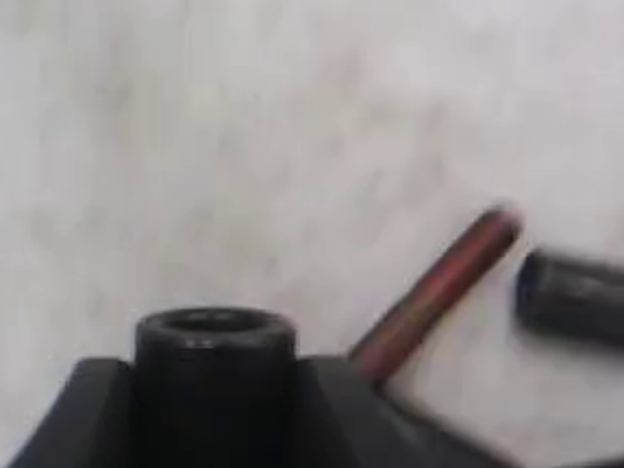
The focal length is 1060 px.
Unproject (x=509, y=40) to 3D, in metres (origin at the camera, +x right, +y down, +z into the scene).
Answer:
(0.046, -0.045, 0.252)

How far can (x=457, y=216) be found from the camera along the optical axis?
247 millimetres

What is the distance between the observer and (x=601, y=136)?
253 millimetres

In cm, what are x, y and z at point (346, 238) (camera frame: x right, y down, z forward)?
(0.8, 0.1, 24.3)

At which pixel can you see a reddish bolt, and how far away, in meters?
(435, 292), 0.237 meters

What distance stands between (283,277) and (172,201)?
0.099ft

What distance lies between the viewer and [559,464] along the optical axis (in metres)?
0.245

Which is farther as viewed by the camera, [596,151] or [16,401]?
[596,151]

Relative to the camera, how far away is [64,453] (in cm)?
9.3

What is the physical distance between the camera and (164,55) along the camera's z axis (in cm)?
24.0

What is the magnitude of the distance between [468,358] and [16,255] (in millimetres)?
102

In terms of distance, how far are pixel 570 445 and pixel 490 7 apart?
3.92 inches

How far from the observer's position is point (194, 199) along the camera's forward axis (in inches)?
9.41

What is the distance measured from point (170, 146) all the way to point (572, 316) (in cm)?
9.4

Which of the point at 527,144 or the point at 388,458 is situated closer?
the point at 388,458

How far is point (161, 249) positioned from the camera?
0.237m

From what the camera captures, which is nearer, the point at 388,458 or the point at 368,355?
the point at 388,458

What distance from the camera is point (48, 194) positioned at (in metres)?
0.234
